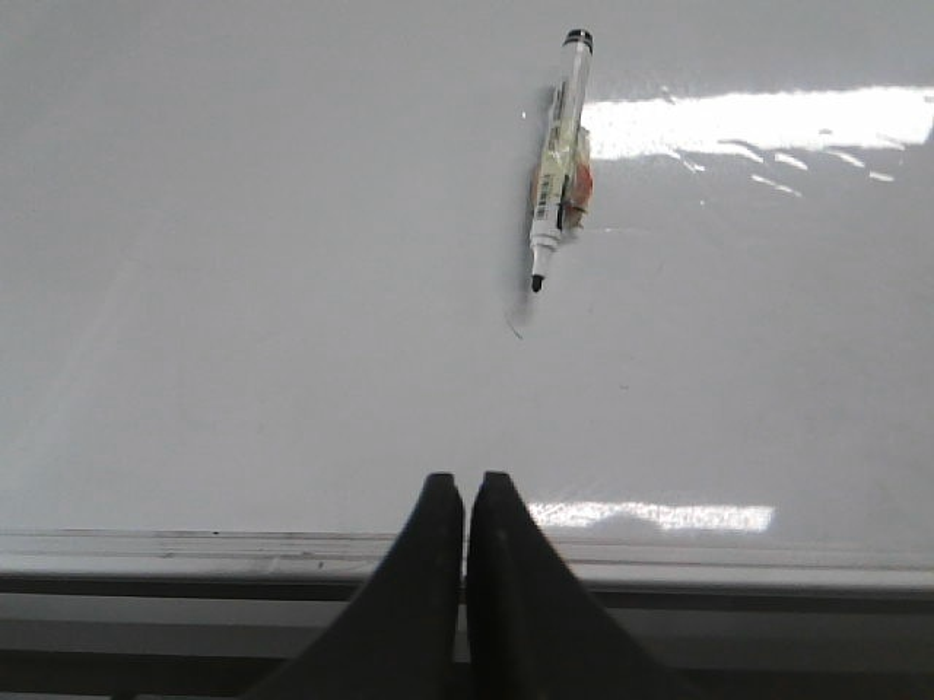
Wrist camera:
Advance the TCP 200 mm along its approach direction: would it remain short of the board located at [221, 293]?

yep

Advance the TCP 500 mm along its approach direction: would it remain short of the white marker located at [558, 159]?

nope

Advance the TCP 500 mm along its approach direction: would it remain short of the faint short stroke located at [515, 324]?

nope

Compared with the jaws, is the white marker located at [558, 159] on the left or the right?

right

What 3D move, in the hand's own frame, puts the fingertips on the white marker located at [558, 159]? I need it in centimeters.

4.7 right, then 2.3 up, then 25.3 forward

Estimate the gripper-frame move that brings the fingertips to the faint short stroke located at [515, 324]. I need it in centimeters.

2.7 right, then 5.1 down, then 22.6 forward

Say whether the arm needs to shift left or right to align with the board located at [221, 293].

left

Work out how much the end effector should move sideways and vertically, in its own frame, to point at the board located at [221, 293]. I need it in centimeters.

11.6 left, then 3.9 down

